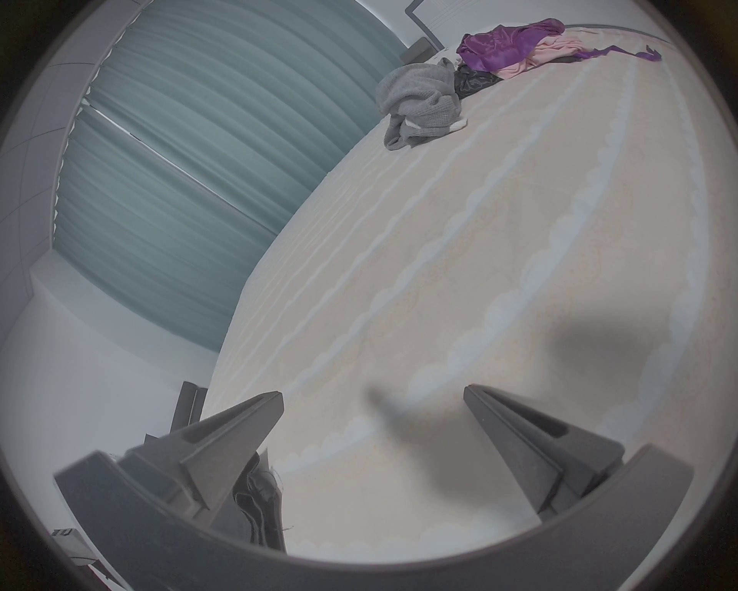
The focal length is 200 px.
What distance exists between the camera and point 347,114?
104.5 cm

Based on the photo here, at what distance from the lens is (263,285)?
1.964 feet

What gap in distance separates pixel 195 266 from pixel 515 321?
2025mm

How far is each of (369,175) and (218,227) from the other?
57.92 inches

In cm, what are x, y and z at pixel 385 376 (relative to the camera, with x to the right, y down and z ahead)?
(1.1, 5.1, 12.1)

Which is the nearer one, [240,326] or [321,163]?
[240,326]

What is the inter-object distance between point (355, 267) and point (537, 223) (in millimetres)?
168

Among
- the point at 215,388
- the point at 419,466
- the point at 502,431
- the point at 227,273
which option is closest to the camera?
the point at 502,431

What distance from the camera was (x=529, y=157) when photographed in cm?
11.1

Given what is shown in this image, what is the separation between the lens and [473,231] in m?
0.124

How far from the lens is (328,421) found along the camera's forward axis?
134 millimetres

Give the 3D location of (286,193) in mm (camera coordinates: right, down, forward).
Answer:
(-585, -732, 1268)

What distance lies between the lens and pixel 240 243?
1380 millimetres

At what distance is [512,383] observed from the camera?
7.1 centimetres

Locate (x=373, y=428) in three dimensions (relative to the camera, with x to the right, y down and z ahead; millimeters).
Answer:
(3, 80, 107)

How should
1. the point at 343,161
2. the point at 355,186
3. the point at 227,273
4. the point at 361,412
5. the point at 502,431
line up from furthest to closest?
1. the point at 227,273
2. the point at 343,161
3. the point at 355,186
4. the point at 361,412
5. the point at 502,431

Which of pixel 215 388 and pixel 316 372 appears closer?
pixel 316 372

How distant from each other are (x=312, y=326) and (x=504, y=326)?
0.188 m

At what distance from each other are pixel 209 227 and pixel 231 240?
205 mm

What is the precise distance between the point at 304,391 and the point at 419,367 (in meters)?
0.121

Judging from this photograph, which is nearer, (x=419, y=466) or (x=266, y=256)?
(x=419, y=466)

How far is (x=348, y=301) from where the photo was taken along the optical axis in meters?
0.192

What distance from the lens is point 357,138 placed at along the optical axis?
116.4 centimetres
